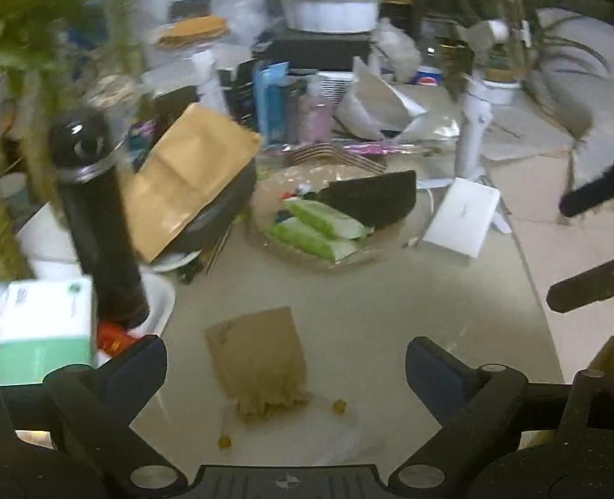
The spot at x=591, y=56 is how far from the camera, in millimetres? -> 1478 millimetres or so.
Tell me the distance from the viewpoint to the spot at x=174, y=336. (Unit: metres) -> 0.476 metres from the camera.
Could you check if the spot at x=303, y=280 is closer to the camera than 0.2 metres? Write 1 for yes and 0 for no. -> 0
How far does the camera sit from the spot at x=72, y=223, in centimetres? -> 39.2 centimetres from the camera.
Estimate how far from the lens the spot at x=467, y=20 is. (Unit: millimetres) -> Maybe 1524 millimetres.
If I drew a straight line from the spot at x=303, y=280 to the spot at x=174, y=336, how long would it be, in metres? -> Around 0.172 metres.
